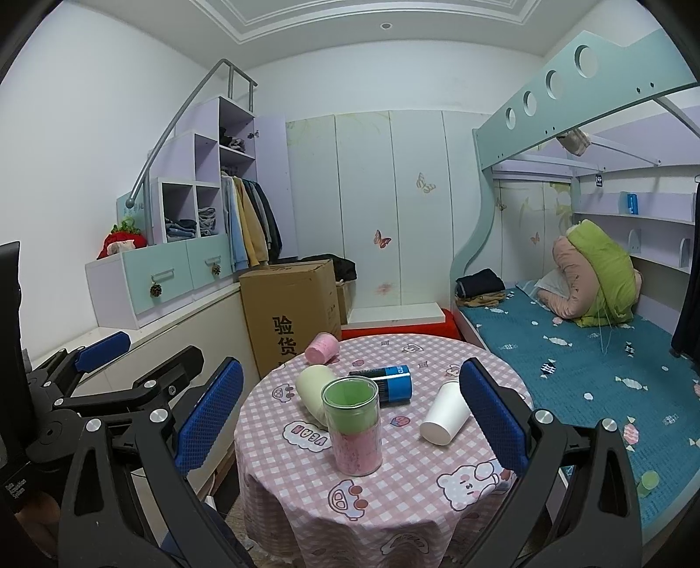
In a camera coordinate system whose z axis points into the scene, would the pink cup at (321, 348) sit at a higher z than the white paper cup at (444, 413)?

yes

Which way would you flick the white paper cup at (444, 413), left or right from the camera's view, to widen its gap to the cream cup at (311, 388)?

right

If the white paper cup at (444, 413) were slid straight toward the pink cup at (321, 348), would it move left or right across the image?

left

